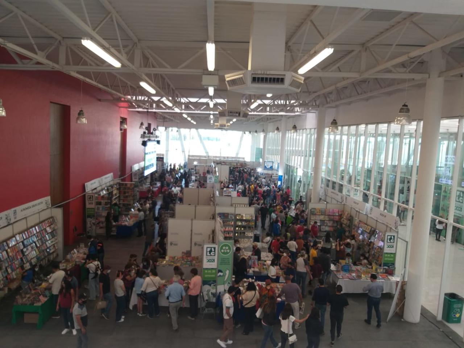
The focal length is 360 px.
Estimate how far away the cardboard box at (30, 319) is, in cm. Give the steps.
Opposite edges: (23, 318), (38, 318)
True size: about 30.5 cm
Size in pixels = 38 - 23 = 15 px
Distance from the camera = focal length * true size / size in pixels = 360 * 30.5 / 15 = 732.0 cm
